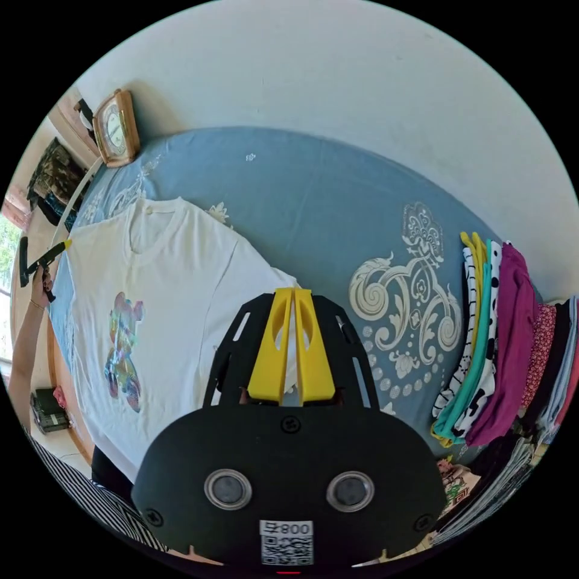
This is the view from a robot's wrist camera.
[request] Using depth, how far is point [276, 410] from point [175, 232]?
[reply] 35.4 cm
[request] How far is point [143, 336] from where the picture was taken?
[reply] 25.3 cm
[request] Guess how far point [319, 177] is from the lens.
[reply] 28.2 cm
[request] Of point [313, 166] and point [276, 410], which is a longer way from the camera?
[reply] point [313, 166]
